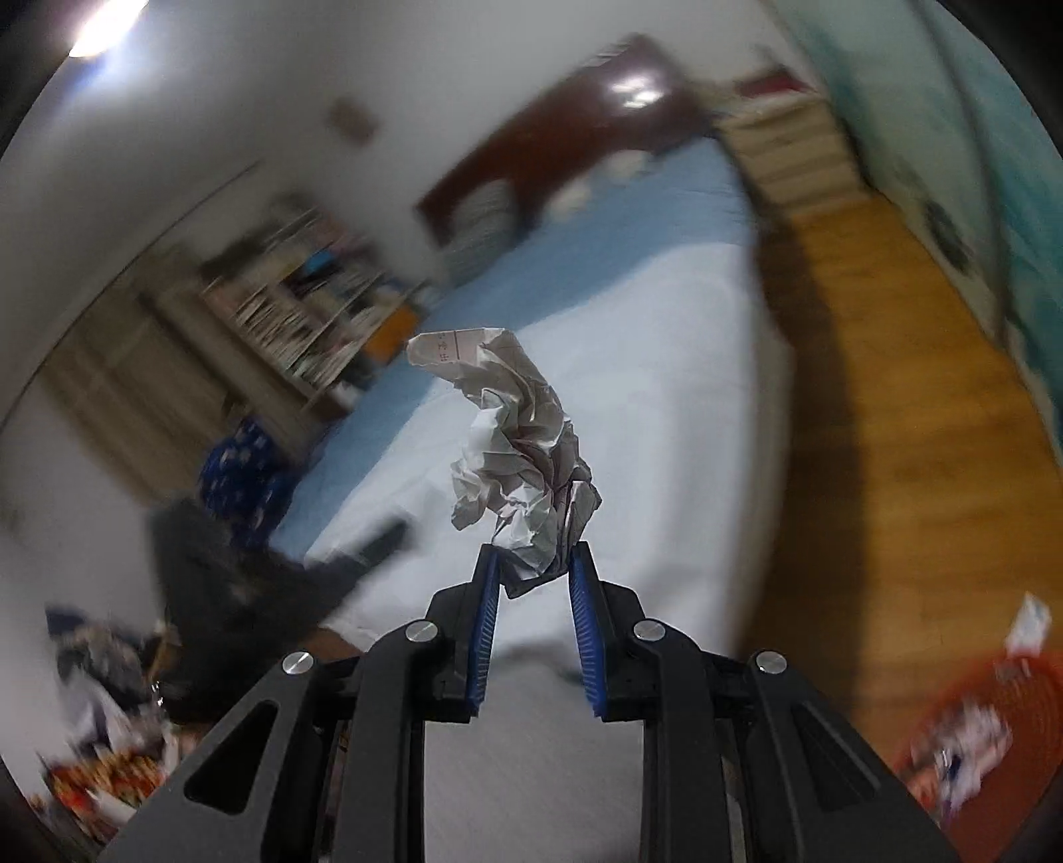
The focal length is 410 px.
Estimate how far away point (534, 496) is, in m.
0.131
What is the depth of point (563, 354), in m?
0.671
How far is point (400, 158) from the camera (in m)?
2.232
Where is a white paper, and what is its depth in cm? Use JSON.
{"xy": [522, 469], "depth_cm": 13.2}
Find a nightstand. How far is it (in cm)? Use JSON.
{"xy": [784, 166], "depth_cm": 117.6}
